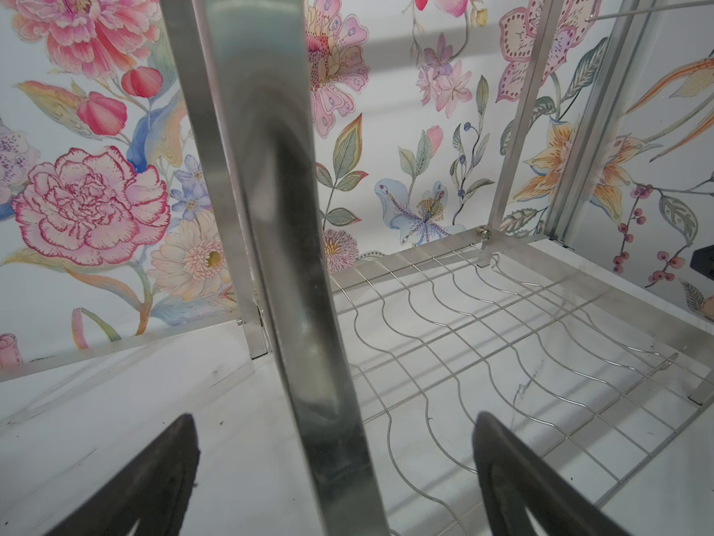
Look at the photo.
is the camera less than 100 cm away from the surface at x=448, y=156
yes

